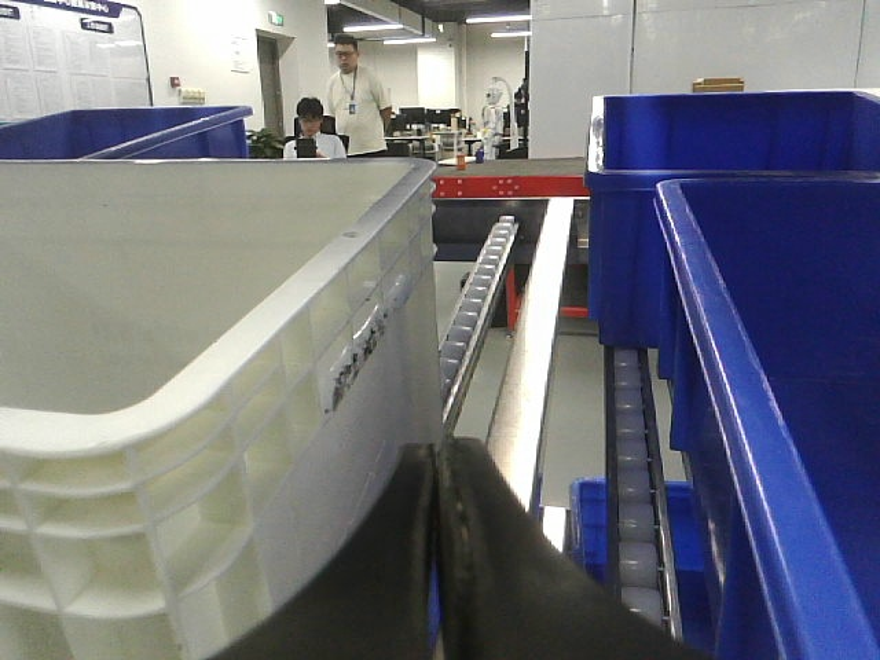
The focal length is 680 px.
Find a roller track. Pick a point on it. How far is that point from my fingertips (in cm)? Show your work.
Where the fingertips would meet: at (441, 480), depth ≈ 12.0 cm
Roller track: at (475, 301), depth ≈ 79.1 cm
Ahead = object depth - fingertip depth = 79.1 - 12.0 = 67.1 cm
Right of the fingertips ≈ 4.0 cm
Down from the fingertips ≈ -4.0 cm
Total distance = sqrt(ahead^2 + right^2 + down^2) = sqrt(67.1^2 + 4.0^2 + (-4.0)^2) = 67.3 cm
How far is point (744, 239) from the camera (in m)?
0.55
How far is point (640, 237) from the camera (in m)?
0.60
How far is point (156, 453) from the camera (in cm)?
16.8
